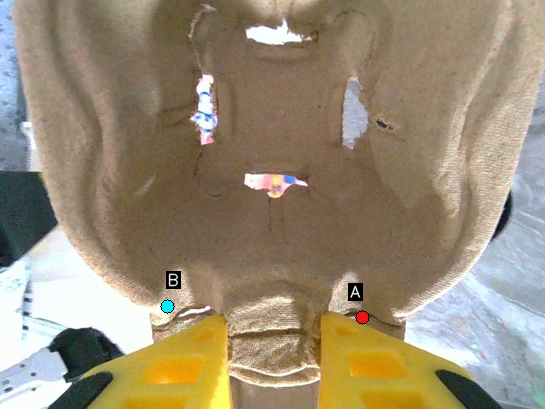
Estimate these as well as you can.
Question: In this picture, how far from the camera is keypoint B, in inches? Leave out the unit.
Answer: 3.6

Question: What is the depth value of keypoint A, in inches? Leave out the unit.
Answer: 3.7

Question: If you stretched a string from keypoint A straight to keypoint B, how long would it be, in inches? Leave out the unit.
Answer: 2.1

